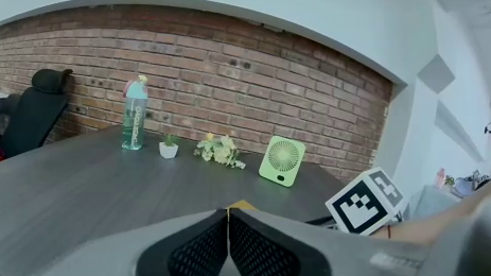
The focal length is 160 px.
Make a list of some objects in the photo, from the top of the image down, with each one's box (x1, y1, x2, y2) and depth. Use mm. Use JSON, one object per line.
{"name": "green water bottle", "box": [122, 75, 147, 150], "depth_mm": 509}
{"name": "yellow flower bouquet", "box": [194, 133, 245, 169], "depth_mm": 622}
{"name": "small potted plant", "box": [159, 135, 178, 159], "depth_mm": 558}
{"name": "green portable fan", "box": [259, 136, 305, 187], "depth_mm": 578}

